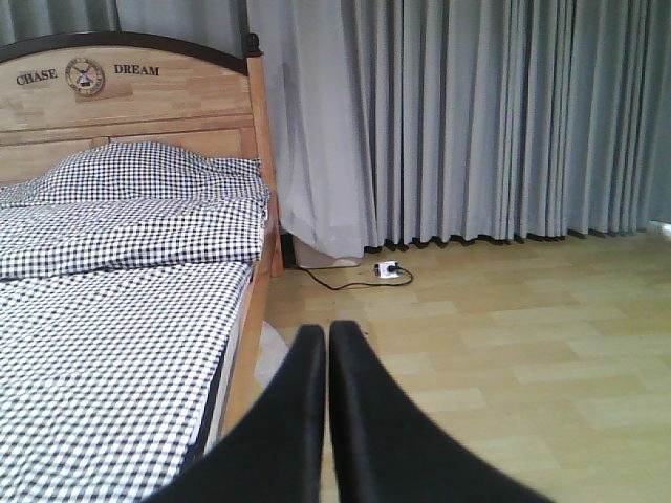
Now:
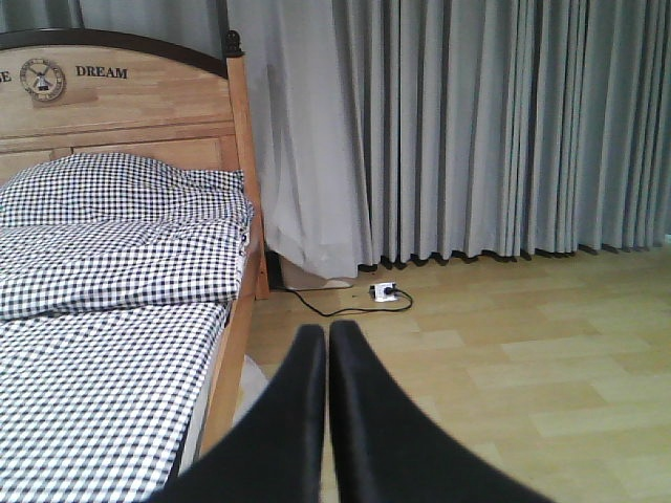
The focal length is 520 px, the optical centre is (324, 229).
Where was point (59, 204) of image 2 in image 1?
[101, 186]
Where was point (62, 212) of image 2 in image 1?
[104, 192]
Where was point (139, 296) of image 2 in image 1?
[180, 254]
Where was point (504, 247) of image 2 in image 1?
[499, 232]
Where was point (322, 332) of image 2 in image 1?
on the gripper
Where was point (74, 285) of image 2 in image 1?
[126, 245]
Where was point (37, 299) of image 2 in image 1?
[95, 256]
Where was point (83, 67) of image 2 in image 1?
[120, 66]
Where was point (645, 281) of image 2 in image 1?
[626, 261]
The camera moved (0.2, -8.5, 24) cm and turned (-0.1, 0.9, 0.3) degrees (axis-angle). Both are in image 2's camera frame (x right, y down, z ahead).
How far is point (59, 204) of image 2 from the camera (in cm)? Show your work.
In image 1: (101, 186)
Lens distortion: small
Without the rotation = (101, 186) rotated by (0.1, -0.9, -0.3) degrees = (91, 186)
Shift in x = 91 - 59 = 32 px
Pixels from centre = 91 - 324 = -233 px
Depth = (focal length * move right - pixels from centre * move ahead) / shift = (520 * 0.2 - (-233) * 24) / 32 = (104 - (-5592)) / 32 = 5696 / 32 = 178.0 cm
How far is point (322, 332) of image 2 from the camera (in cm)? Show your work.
In image 1: it moves with the camera, so can't triangulate
Depth by eye: about 11.8 cm
